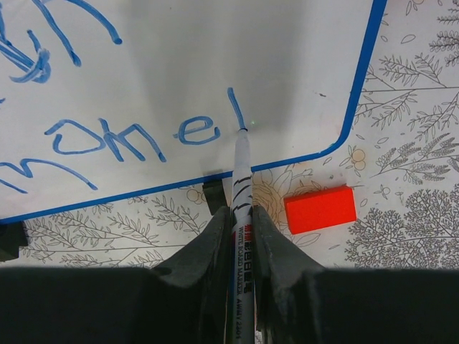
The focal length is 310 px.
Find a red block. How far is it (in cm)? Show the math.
Pixel: (321, 209)
Edges: (287, 217), (354, 202)
Span in the image = sqrt((354 - 287)^2 + (217 - 202)^2) = 69 px
True span ≈ 5.0 cm
Depth = focal length * true span / span in the image = 310 * 5.0 / 69 = 22.5 cm
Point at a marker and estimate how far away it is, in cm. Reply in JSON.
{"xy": [241, 306], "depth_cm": 10.5}
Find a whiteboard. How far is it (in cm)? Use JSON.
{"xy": [84, 111], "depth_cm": 14.4}
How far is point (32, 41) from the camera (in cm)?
11.4
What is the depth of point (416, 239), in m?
0.25
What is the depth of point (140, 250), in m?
0.24
